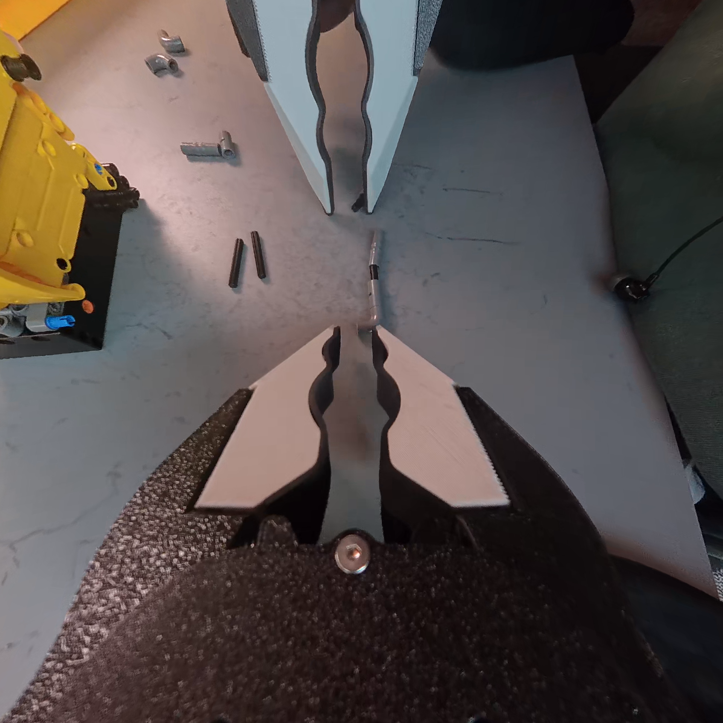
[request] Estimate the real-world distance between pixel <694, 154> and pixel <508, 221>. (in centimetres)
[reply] Close to 8.3 centimetres.
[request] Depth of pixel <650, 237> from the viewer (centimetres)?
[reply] 16.1 centimetres, roughly.
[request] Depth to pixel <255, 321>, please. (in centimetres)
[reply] The camera is 17.0 centimetres from pixel <255, 321>.
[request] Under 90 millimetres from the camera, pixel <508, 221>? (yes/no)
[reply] No
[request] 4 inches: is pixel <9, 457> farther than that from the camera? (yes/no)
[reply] Yes
